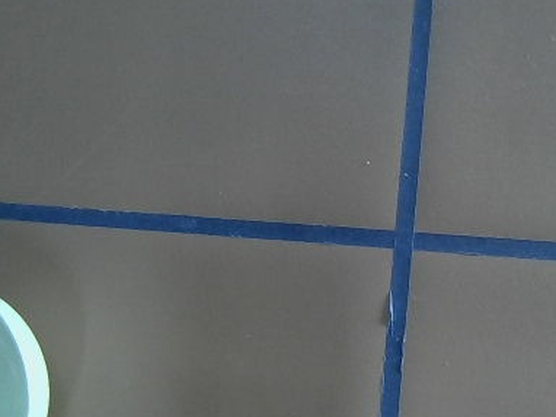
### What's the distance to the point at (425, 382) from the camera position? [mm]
Approx. 348 millimeters

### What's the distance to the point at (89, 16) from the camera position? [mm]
Approx. 414 millimeters

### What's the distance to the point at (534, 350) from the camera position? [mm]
Approx. 340 millimeters

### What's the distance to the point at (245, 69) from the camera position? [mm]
Approx. 392 millimeters

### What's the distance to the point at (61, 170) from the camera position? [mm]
Approx. 403 millimeters

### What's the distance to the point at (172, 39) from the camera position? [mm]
Approx. 402 millimeters

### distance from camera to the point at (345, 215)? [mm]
Approx. 369 millimeters

